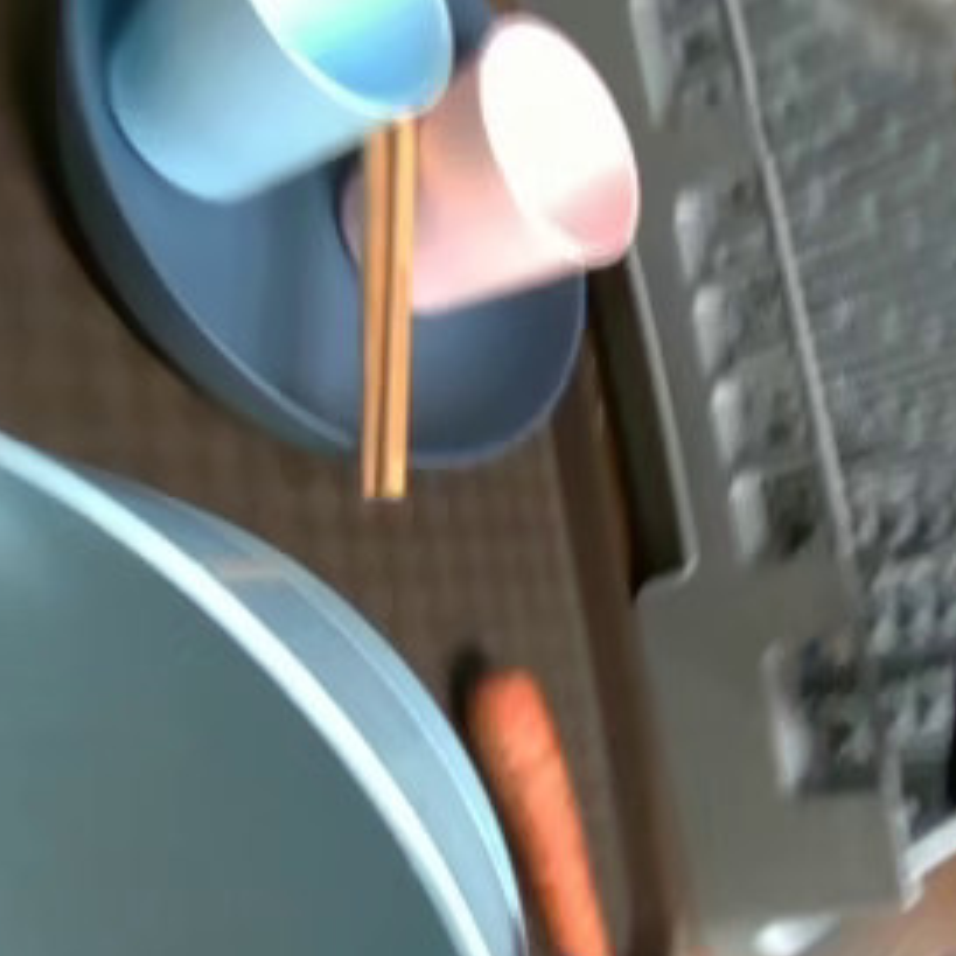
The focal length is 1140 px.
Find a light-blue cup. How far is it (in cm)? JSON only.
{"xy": [260, 78], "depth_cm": 29.4}
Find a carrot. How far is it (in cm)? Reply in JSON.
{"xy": [509, 712], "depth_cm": 39.4}
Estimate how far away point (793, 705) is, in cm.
46.2
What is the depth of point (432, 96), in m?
0.320
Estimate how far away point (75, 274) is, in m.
0.326
